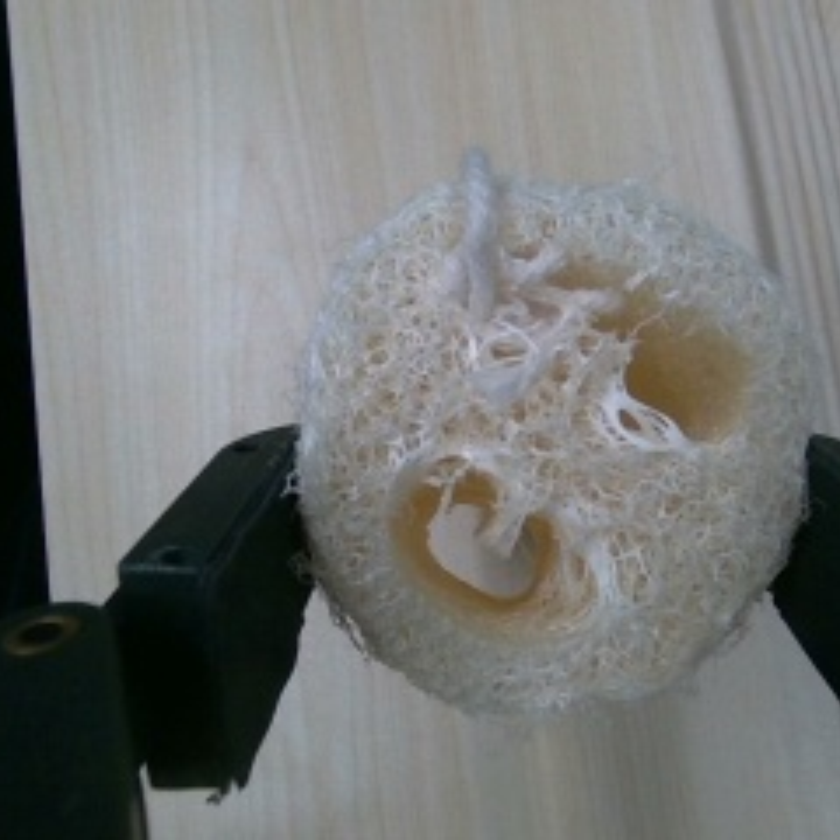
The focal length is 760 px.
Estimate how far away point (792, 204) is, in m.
0.211
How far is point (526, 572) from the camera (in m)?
0.075
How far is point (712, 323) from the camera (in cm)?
6.9
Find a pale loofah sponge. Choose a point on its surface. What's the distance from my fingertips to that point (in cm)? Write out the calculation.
Where the fingertips would meet: at (528, 464), depth ≈ 11.2 cm
Pale loofah sponge: at (554, 425), depth ≈ 6.9 cm
Forward = object depth - fingertip depth = 6.9 - 11.2 = -4.3 cm
Right of the fingertips ≈ -0.1 cm
Down from the fingertips ≈ -0.6 cm
Total distance = √(forward² + right² + down²) = √((-4.3)² + (-0.1)² + (-0.6)²) = 4.3 cm
